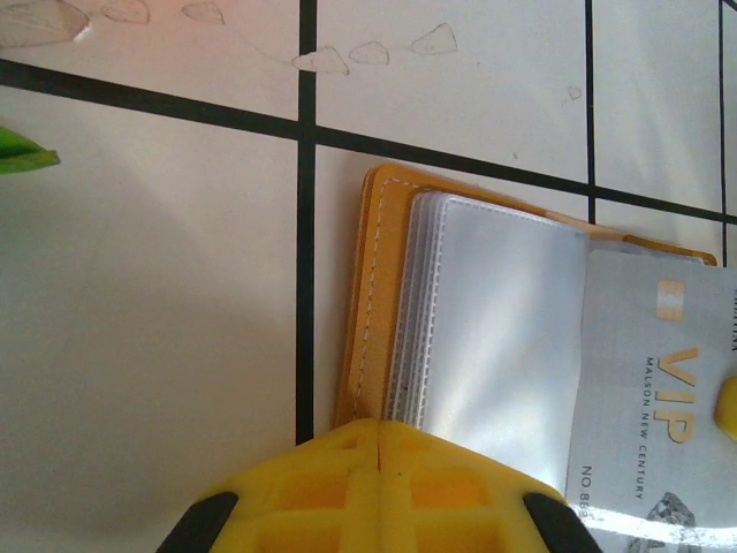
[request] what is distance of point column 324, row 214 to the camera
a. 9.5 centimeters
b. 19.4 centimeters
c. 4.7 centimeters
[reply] a. 9.5 centimeters
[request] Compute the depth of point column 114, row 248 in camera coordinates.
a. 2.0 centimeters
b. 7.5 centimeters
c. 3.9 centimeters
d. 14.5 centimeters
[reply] b. 7.5 centimeters
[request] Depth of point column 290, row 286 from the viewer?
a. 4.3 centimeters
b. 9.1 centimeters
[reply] b. 9.1 centimeters
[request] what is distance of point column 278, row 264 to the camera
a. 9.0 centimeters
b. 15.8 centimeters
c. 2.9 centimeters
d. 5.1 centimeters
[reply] a. 9.0 centimeters
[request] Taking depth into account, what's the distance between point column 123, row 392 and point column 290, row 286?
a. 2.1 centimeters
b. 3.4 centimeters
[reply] b. 3.4 centimeters
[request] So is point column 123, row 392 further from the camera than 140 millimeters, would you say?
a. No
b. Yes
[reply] a. No
